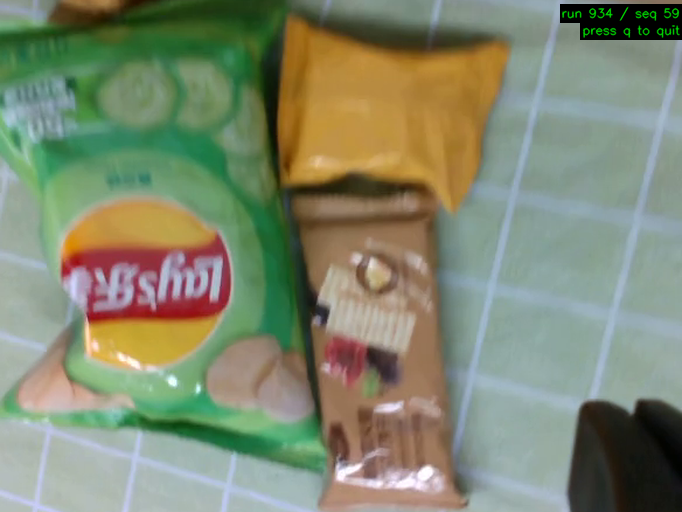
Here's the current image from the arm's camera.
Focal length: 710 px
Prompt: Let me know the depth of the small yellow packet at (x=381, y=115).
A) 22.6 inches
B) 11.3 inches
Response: B) 11.3 inches

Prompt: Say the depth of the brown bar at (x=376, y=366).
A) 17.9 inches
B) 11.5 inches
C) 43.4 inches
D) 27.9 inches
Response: B) 11.5 inches

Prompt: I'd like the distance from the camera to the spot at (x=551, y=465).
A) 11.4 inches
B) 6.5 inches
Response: A) 11.4 inches

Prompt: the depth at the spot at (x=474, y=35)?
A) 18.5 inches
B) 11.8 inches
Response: B) 11.8 inches

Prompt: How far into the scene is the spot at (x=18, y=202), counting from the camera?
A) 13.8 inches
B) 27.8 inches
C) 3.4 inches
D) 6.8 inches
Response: A) 13.8 inches

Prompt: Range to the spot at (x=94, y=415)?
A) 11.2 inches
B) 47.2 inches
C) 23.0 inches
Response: A) 11.2 inches

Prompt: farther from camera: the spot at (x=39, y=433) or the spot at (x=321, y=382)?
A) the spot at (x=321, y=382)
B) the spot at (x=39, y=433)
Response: B) the spot at (x=39, y=433)

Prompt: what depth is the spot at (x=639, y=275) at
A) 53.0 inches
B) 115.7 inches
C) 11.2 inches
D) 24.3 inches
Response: C) 11.2 inches

